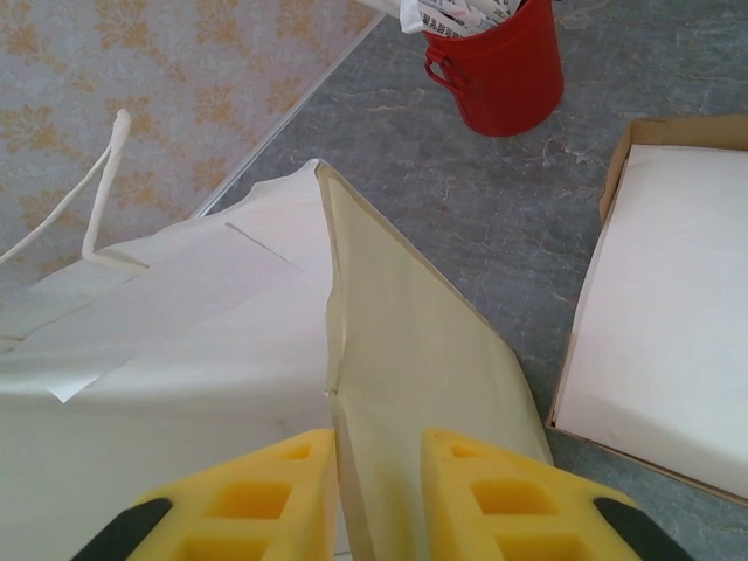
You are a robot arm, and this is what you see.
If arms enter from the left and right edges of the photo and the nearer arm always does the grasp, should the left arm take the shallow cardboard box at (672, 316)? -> no
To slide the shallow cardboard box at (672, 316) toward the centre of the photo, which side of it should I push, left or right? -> right
